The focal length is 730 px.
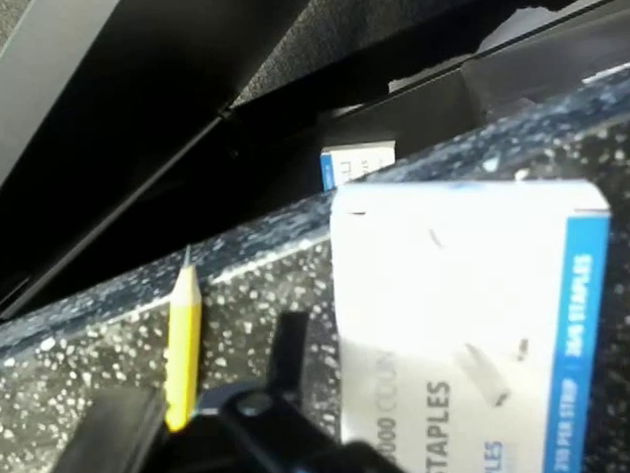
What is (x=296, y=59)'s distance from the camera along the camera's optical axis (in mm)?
1026

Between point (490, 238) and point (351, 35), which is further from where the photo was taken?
point (351, 35)

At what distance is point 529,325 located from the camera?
0.152 metres

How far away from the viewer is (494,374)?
0.516 feet

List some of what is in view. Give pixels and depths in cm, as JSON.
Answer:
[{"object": "pencil", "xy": [183, 338], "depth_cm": 18.3}, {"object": "box", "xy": [455, 309], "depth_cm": 15.4}]

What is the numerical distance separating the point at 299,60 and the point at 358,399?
90.5 cm

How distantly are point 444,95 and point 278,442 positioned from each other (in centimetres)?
44.7

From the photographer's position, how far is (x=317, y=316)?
179mm

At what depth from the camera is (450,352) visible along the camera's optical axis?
0.516 ft

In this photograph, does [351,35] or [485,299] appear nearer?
[485,299]

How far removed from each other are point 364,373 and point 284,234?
4.4 centimetres

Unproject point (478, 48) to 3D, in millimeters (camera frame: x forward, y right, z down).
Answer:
(850, 190, -219)

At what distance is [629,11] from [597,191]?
0.389 metres

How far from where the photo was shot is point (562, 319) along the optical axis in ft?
0.493

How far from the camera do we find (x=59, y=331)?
0.200m

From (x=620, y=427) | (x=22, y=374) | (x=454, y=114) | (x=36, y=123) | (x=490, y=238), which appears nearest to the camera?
(x=490, y=238)

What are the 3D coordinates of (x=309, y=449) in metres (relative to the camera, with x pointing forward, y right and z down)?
(0.106, -0.001, 0.031)

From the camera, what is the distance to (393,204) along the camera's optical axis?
0.491ft
